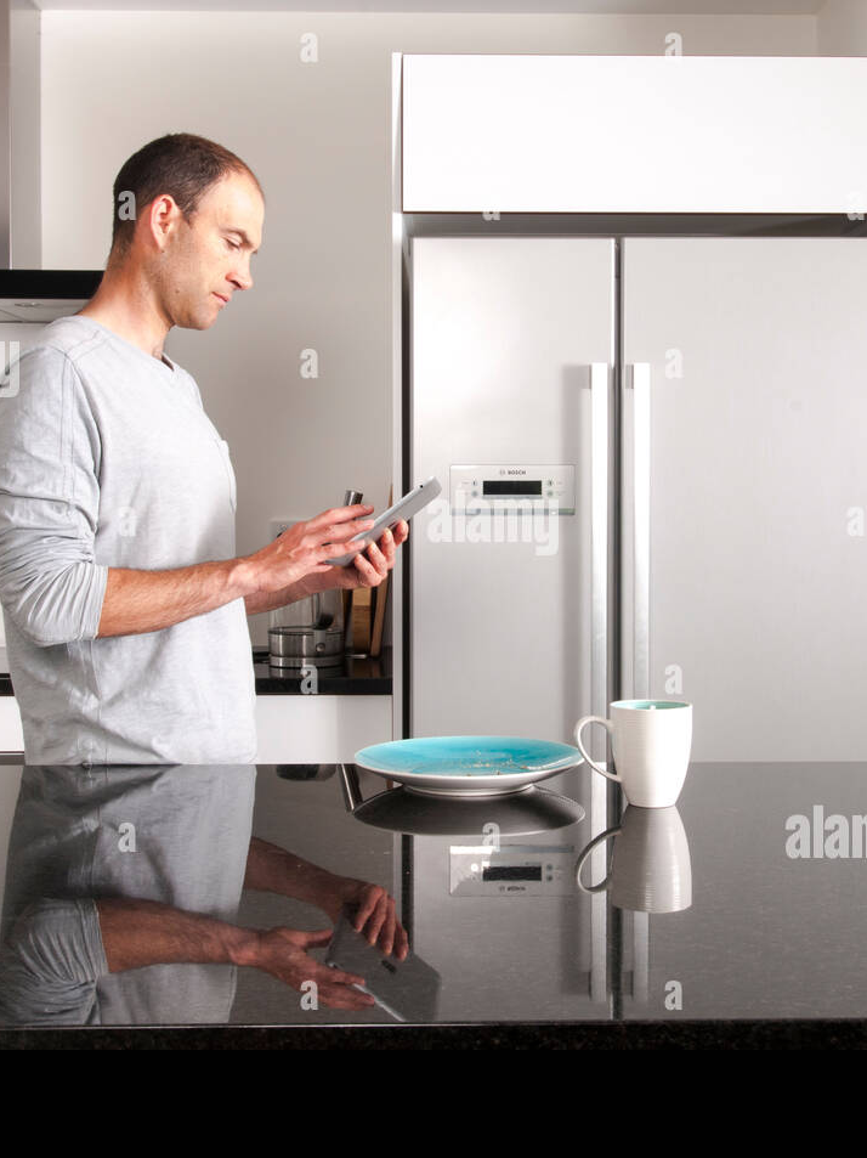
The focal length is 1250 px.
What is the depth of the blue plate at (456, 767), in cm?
126.4
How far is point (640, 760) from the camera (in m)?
1.14
